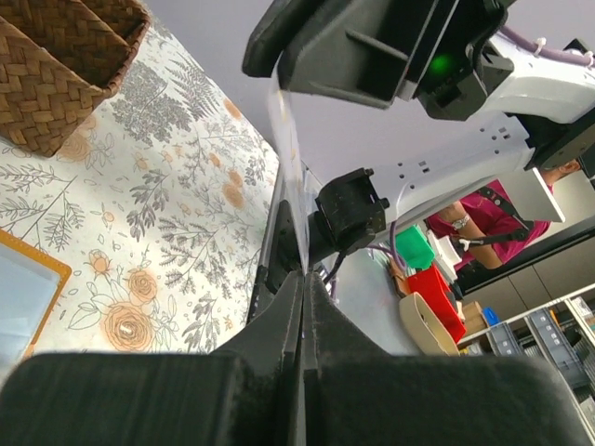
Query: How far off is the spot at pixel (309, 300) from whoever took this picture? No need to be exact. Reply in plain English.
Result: The depth at the spot at pixel (309, 300) is 11 cm.
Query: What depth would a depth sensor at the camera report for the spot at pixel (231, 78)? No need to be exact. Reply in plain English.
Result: The camera's distance to the spot at pixel (231, 78) comes out to 73 cm.
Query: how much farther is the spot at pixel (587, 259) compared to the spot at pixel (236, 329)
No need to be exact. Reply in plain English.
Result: The depth offset of the spot at pixel (587, 259) relative to the spot at pixel (236, 329) is 382 cm.
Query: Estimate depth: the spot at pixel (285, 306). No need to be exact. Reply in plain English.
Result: From the lens, the spot at pixel (285, 306) is about 10 cm away.
